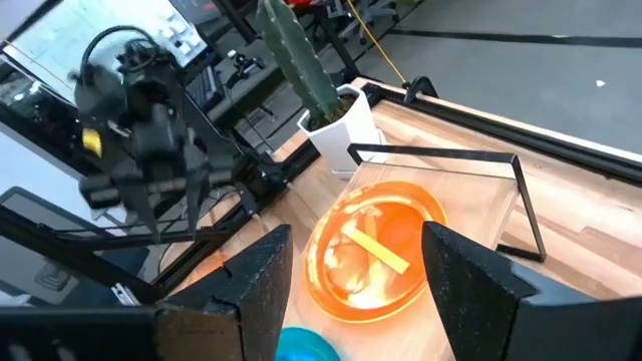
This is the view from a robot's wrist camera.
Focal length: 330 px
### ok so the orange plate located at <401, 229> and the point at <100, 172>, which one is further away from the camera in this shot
the point at <100, 172>

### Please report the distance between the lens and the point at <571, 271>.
35.8 cm

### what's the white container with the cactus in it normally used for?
it's a pot for growing a plant in.

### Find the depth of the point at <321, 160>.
77.9 cm

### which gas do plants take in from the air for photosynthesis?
carbon dioxide

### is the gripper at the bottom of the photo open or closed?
it's open

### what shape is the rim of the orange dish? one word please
round

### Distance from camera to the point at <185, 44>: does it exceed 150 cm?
yes

